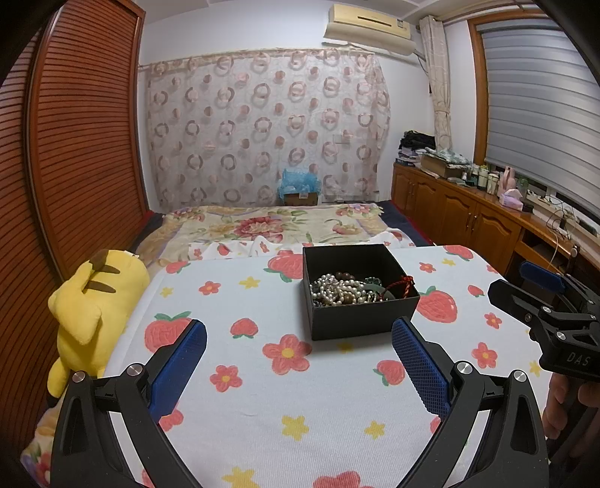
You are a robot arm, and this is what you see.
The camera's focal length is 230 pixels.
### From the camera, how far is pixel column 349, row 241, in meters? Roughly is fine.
1.08

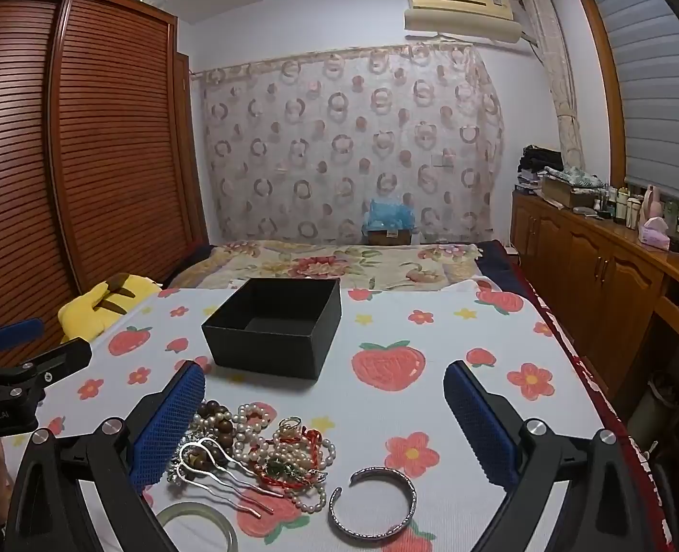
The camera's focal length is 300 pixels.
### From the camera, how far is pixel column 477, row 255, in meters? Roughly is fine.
1.34

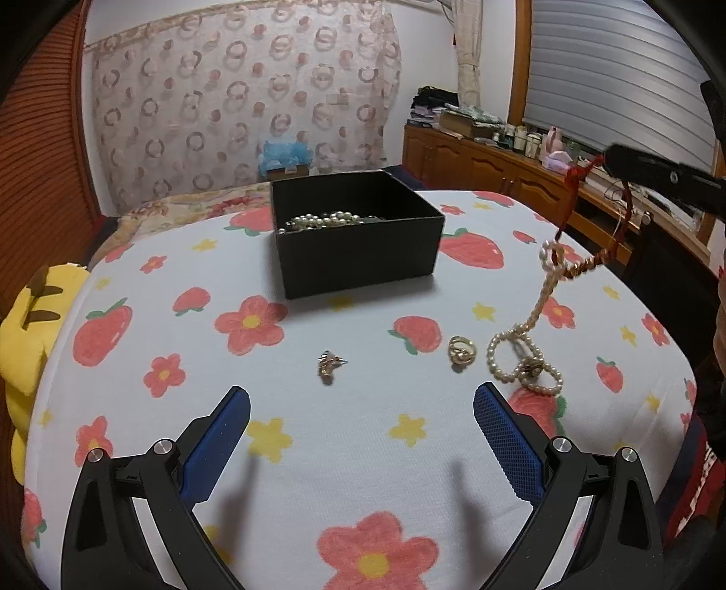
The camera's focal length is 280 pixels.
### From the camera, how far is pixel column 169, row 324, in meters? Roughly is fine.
0.18

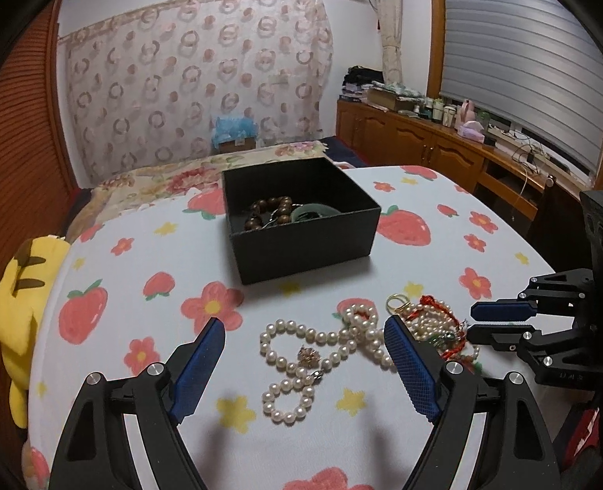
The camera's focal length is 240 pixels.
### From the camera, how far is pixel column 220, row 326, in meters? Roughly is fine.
0.11

